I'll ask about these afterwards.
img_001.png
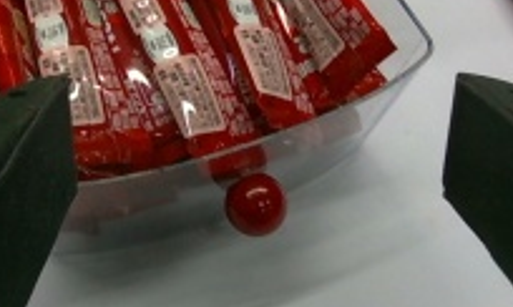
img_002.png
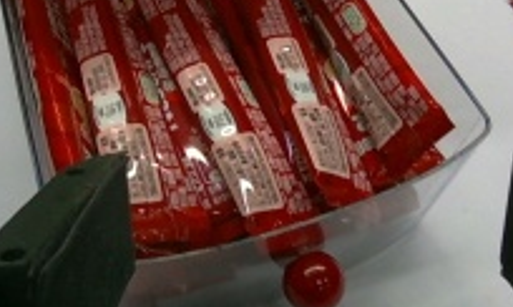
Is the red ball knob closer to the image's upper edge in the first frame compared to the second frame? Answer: yes
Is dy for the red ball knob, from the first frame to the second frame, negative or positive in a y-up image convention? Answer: negative
